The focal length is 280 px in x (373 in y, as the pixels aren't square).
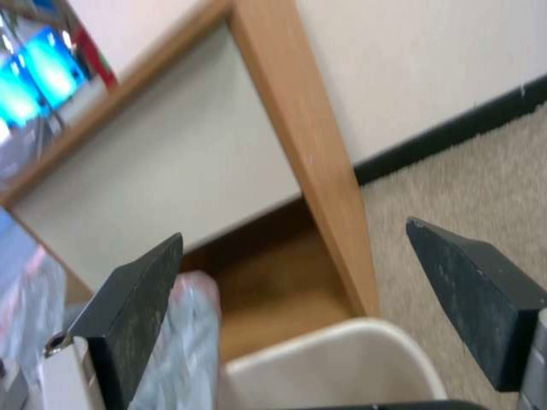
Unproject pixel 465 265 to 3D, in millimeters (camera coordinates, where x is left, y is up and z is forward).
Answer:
(-62, -14, 89)

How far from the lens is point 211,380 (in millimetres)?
202

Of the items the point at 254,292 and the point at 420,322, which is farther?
the point at 254,292

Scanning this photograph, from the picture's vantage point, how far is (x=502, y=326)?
0.074m

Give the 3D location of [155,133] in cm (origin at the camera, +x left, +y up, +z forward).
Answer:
(12.9, 6.0, 30.4)

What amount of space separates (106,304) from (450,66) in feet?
2.405

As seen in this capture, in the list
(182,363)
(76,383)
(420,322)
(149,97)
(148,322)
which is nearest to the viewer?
(76,383)

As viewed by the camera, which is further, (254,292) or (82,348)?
(254,292)

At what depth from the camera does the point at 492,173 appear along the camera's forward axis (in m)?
0.563

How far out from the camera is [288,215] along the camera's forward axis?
26.56 inches

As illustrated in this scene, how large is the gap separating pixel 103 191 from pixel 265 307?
32.1 centimetres

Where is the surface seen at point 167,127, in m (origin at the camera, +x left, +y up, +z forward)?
(0.114, 0.064, 0.299)

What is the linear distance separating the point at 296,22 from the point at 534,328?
0.500 m

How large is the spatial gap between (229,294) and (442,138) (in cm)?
57.3

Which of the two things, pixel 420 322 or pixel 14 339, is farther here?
pixel 14 339

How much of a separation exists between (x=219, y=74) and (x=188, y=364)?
0.194 m

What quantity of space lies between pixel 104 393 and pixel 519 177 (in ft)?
2.284

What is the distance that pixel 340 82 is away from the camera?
64.1 cm

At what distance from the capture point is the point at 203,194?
0.344m

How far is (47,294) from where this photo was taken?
705 mm

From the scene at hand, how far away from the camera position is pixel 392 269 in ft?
1.798

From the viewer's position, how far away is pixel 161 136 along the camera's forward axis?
12.01 inches

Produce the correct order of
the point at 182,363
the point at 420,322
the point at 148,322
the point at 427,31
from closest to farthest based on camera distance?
the point at 148,322
the point at 182,363
the point at 420,322
the point at 427,31
